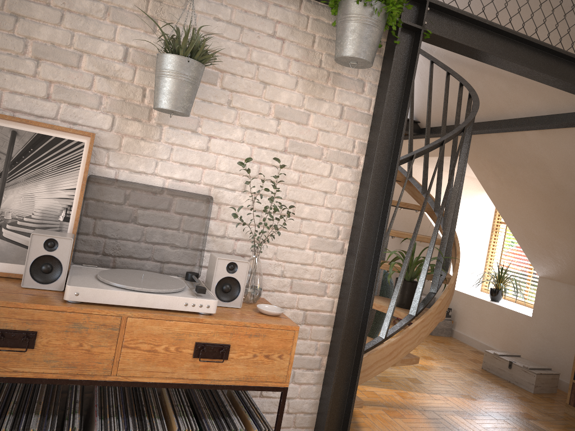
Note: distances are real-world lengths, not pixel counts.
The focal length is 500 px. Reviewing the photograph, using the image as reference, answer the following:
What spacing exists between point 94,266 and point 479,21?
2.16 metres

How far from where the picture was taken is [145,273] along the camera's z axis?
196 cm

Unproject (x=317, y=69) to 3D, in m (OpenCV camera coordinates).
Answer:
(0.14, -0.58, 2.32)

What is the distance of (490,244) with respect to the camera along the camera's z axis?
23.6 ft

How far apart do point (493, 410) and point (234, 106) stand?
11.6 feet

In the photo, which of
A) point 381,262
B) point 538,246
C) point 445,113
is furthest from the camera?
point 538,246

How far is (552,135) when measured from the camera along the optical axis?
400cm

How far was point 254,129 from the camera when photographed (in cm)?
223

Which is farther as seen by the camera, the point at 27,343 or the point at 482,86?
the point at 482,86

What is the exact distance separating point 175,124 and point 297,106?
565 millimetres

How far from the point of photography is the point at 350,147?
2.41 metres

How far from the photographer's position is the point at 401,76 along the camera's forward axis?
8.01 ft

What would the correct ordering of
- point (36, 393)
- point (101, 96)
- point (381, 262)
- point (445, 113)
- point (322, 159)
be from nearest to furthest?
point (36, 393)
point (101, 96)
point (322, 159)
point (381, 262)
point (445, 113)

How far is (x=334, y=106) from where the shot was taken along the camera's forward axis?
2.36 meters

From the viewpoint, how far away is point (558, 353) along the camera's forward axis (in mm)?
5245

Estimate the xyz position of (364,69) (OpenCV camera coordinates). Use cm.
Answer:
(37, -61, 241)

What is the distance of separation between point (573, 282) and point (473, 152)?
1764mm

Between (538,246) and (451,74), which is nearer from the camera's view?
(451,74)

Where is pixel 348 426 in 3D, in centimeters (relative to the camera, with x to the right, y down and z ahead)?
(29, 112, 239)

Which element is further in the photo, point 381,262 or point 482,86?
point 482,86

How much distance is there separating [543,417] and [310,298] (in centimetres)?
309

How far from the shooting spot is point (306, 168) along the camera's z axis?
2.33 m

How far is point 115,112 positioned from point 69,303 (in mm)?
794
